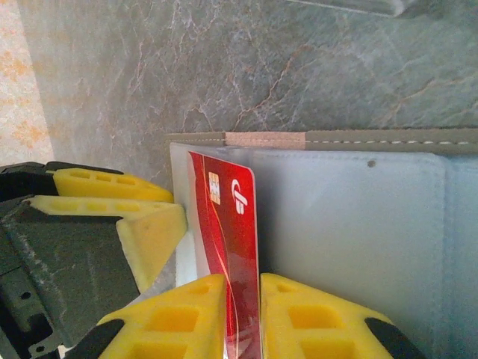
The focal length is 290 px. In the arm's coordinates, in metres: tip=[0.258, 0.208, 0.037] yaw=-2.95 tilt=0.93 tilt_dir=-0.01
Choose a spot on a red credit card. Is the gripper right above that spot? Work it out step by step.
Red credit card: at (232, 225)
Spot straight below the gripper: (248, 284)
Offset right in the picture: about -0.009 m
Offset up in the picture: about 0.017 m
Picture right, in the arm's axes = (cos(yaw), sin(yaw)) = (cos(-2.95), sin(-2.95)) = (-0.982, -0.190)
Picture up, in the arm's axes = (-sin(yaw), cos(yaw)) = (0.190, -0.982)
Move = offset right * picture right + offset up * picture up = -0.009 * (-0.982, -0.190) + 0.017 * (0.190, -0.982) = (0.012, -0.015) m
Target = tip + move = (0.258, 0.208) + (0.012, -0.015) = (0.270, 0.193) m
Distance to move = sqrt(0.012^2 + (-0.015)^2) = 0.019 m
Lined up (within 0.02 m)? 0.019 < 0.02, so yes
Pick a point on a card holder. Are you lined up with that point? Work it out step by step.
Card holder: at (373, 137)
Spot straight below the gripper: (248, 284)
Offset right in the picture: about 0.026 m
Offset up in the picture: about 0.049 m
Picture right, in the arm's axes = (cos(yaw), sin(yaw)) = (cos(-2.95), sin(-2.95)) = (-0.982, -0.190)
Picture up, in the arm's axes = (-sin(yaw), cos(yaw)) = (0.190, -0.982)
Move = offset right * picture right + offset up * picture up = 0.026 * (-0.982, -0.190) + 0.049 * (0.190, -0.982) = (-0.016, -0.053) m
Target = tip + move = (0.258, 0.208) + (-0.016, -0.053) = (0.242, 0.155) m
Distance to move = sqrt((-0.016)^2 + (-0.053)^2) = 0.055 m
Lined up (within 0.02 m)? 0.055 >= 0.02, so no
